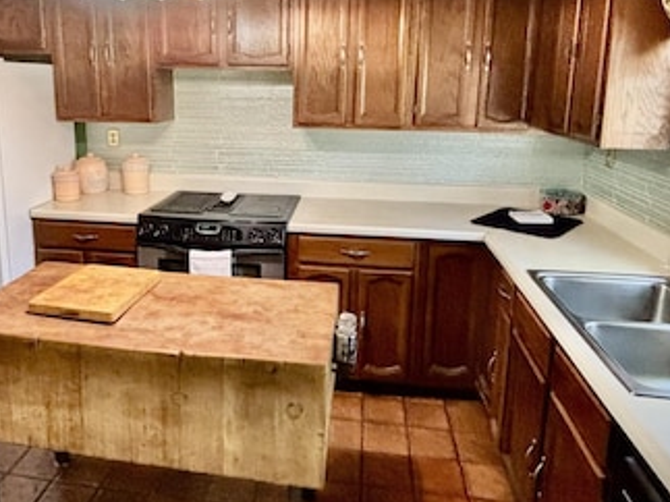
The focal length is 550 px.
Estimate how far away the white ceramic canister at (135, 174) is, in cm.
349.8
